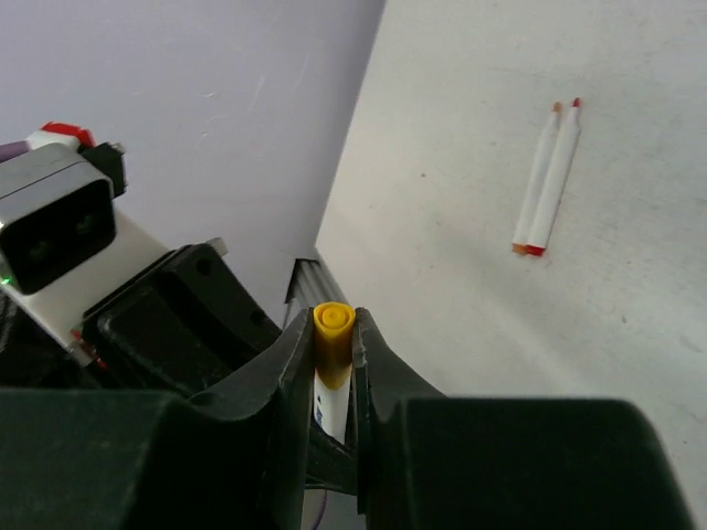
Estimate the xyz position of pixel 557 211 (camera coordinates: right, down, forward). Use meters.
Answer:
(0.146, -0.043, 0.308)

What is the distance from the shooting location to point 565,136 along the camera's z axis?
30.0 cm

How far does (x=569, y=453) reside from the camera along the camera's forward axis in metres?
0.032

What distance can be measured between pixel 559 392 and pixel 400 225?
0.268 meters

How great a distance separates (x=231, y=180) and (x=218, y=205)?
48 millimetres

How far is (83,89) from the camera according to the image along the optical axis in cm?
57.5

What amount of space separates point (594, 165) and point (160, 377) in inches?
11.23

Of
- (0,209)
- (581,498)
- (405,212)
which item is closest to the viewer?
(581,498)

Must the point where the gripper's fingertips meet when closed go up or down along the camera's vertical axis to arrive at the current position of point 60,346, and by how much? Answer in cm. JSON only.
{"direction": "down", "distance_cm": 2.1}

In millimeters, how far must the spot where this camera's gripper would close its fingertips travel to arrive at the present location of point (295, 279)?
688

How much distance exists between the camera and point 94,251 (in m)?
0.174

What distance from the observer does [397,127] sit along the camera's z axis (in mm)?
540

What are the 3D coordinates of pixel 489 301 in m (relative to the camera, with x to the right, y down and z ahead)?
(0.113, 0.025, 0.360)

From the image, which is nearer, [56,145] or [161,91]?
[56,145]

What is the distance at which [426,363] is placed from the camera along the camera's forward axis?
42.9cm

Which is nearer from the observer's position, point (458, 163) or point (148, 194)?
point (458, 163)

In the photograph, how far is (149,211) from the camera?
2.227 feet

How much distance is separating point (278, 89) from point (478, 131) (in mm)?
379

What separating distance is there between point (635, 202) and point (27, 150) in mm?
304

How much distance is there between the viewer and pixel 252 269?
0.790m

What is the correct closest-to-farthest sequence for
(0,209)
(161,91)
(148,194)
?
(0,209) → (161,91) → (148,194)

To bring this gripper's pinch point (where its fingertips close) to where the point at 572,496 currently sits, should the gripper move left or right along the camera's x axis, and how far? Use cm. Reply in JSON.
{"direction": "right", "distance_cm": 2.2}

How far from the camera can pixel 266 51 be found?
62.6cm

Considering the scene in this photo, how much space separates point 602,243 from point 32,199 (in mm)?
296

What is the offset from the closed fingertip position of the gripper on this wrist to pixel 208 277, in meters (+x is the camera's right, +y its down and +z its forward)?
(-0.056, -0.014, 0.037)

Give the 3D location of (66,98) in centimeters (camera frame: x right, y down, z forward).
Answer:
(-38.5, -23.2, 57.3)
